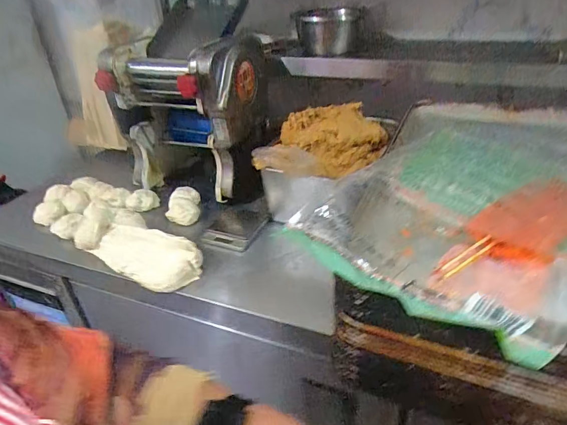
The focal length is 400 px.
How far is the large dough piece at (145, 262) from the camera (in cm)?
79.1
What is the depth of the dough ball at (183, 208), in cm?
95.2
